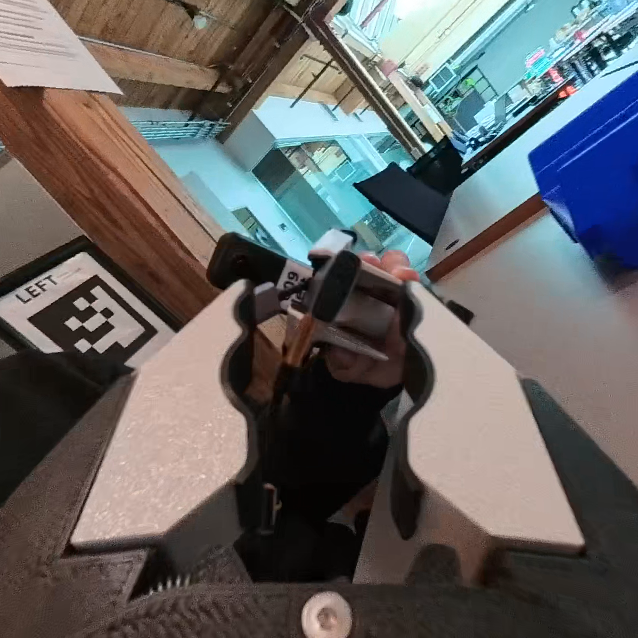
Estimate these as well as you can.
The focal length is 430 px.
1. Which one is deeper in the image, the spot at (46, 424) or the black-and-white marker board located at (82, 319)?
The more distant is the black-and-white marker board located at (82, 319).
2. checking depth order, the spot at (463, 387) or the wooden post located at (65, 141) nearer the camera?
I'd say the spot at (463, 387).
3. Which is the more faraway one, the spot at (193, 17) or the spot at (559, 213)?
I think the spot at (193, 17).
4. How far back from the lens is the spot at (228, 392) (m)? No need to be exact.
Looks like 0.09 meters.
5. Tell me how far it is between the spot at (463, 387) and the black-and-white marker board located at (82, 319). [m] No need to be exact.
Close to 0.78 meters.
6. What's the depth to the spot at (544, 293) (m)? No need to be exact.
Looks like 0.42 meters.
